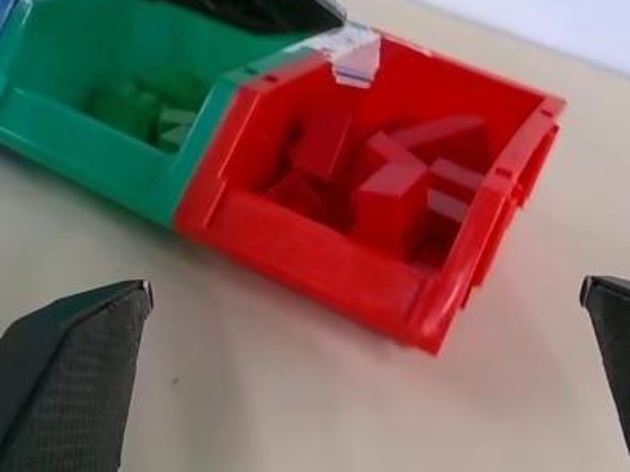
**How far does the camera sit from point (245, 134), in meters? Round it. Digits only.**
0.27

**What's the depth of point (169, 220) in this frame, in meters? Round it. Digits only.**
0.27

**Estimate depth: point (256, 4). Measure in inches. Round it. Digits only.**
9

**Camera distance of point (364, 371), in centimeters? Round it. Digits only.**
24

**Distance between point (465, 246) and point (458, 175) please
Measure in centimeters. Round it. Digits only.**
8

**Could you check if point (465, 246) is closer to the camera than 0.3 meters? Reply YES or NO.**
YES

